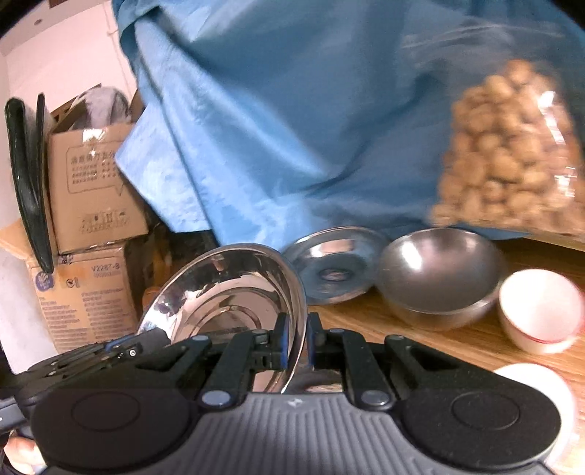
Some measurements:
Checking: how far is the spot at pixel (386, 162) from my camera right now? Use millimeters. 344 mm
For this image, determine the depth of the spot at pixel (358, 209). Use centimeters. 35.7 cm
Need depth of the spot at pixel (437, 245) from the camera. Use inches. 10.0 in
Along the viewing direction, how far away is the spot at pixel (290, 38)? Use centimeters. 23.9 cm
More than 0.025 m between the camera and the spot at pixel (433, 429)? yes
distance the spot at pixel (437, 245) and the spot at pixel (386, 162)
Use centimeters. 15.0 cm
